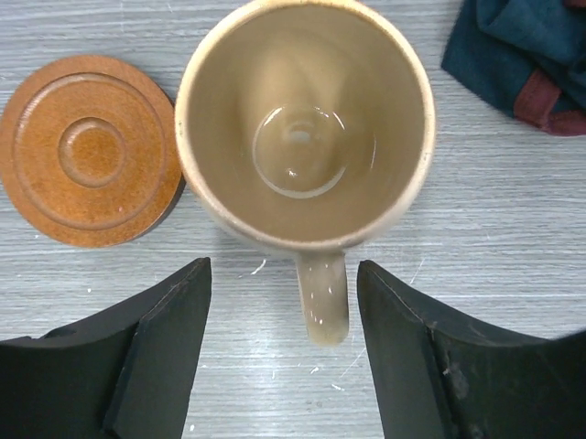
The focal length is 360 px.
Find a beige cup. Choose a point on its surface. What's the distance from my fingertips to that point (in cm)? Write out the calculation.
Where the fingertips would meet: at (282, 266), depth ≈ 14.9 cm
Beige cup: at (306, 113), depth ≈ 19.3 cm
Forward = object depth - fingertip depth = 19.3 - 14.9 = 4.4 cm
Right of the fingertips ≈ 1.2 cm
Down from the fingertips ≈ -7.7 cm
Total distance = sqrt(forward^2 + right^2 + down^2) = sqrt(4.4^2 + 1.2^2 + (-7.7)^2) = 8.9 cm
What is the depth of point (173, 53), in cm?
21.0
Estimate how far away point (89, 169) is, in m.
0.211
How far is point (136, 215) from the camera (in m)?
0.207
